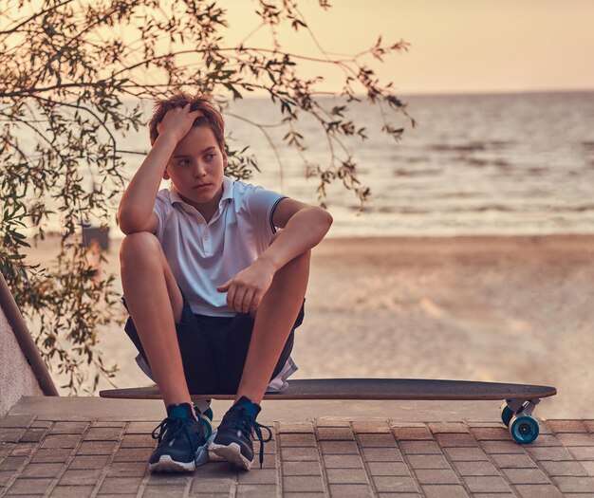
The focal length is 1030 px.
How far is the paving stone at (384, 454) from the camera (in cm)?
350.0
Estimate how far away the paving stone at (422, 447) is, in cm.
359.2
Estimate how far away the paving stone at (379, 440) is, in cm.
368.6
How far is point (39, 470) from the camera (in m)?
3.311
